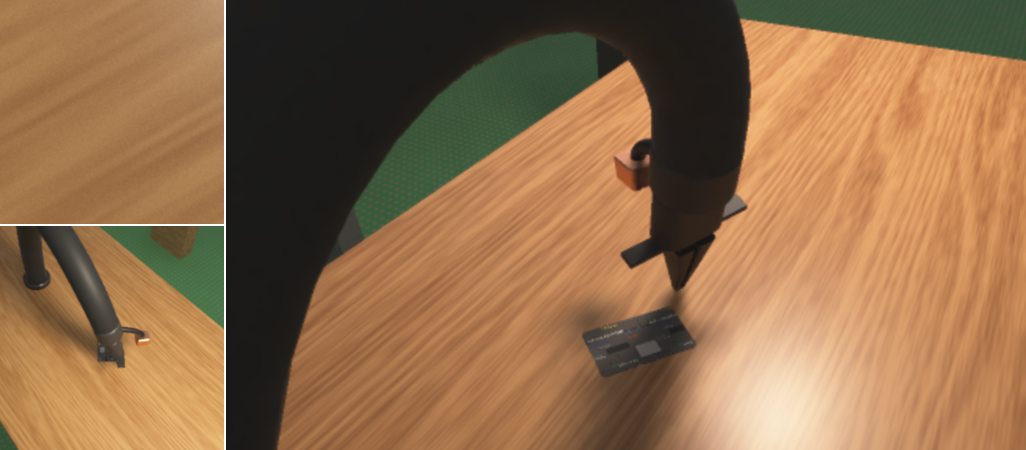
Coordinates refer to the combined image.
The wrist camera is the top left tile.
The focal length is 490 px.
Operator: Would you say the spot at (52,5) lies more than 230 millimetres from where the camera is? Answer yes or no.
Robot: no
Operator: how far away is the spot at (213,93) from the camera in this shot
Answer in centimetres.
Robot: Looks like 10.2 centimetres.
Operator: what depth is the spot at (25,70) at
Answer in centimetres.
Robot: Somewhere near 9.9 centimetres.
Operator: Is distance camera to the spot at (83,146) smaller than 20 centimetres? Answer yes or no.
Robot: yes
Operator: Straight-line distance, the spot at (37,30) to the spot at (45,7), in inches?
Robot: Best guess: 0.2 inches.
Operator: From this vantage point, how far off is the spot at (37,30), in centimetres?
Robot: 9.8 centimetres.
